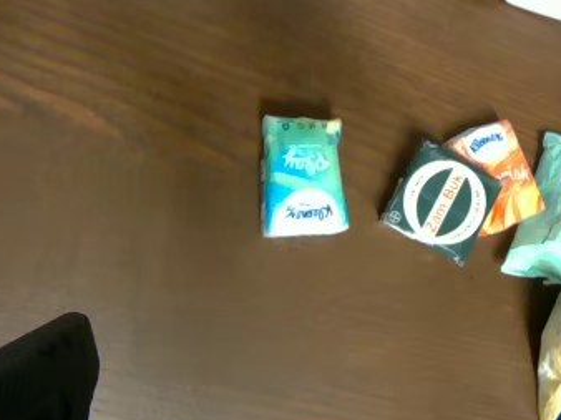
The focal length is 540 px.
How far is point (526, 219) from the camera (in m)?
0.395
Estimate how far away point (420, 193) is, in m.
0.355
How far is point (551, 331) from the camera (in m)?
0.369
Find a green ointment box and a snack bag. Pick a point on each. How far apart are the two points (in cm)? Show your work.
Green ointment box: at (439, 208), depth ≈ 35.6 cm
Snack bag: at (487, 145), depth ≈ 38.8 cm
Offset in the image plane ≈ 5.8 cm
Depth offset = 38.8 − 35.6 = 3.2 cm
Total distance = √(offset in the image plane² + depth offset²) = √(5.8² + 3.2²) = 6.6 cm
